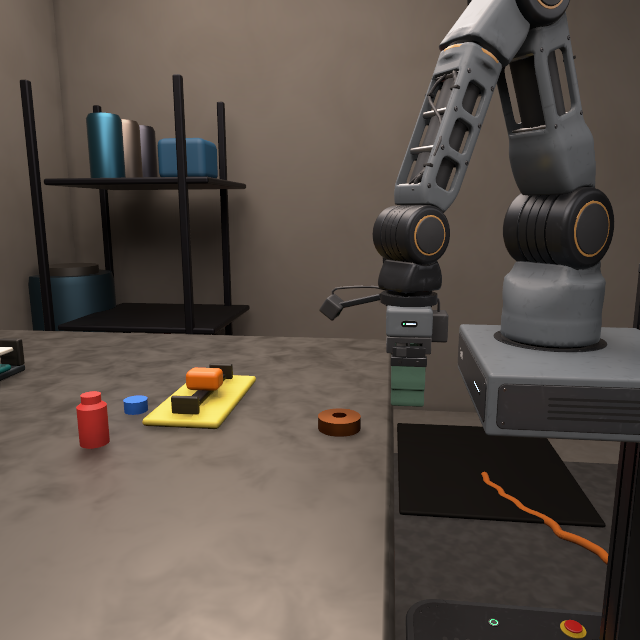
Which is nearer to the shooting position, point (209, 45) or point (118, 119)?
point (118, 119)

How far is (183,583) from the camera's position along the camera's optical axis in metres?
0.44

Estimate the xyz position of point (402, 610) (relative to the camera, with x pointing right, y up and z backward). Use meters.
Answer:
(0.224, -0.790, -1.513)

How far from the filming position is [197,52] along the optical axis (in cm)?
281.8

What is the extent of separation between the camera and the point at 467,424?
2830mm

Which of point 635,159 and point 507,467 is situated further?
point 635,159

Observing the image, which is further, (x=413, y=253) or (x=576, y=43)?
(x=576, y=43)

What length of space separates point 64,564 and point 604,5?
3062 millimetres

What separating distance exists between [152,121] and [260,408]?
2513 millimetres

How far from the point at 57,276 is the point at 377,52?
74.99 inches

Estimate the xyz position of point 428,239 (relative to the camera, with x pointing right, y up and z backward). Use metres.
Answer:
(0.125, 0.093, -0.642)

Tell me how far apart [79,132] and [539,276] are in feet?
9.39

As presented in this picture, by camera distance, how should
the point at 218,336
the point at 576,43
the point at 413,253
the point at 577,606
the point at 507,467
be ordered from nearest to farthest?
1. the point at 413,253
2. the point at 218,336
3. the point at 577,606
4. the point at 507,467
5. the point at 576,43

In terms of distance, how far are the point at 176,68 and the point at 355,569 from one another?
2.92 metres

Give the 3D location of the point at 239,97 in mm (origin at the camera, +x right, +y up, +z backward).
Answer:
(-410, 1134, -2835)

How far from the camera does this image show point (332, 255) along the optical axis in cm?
293.0

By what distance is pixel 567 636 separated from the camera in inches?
42.86

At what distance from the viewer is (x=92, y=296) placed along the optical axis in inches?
108.04

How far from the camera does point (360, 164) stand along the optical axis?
9.264 ft

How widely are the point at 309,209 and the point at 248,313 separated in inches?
25.77

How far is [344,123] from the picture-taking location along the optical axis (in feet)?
9.17

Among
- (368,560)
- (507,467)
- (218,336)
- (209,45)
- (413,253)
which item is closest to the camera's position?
(368,560)

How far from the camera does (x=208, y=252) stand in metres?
3.01
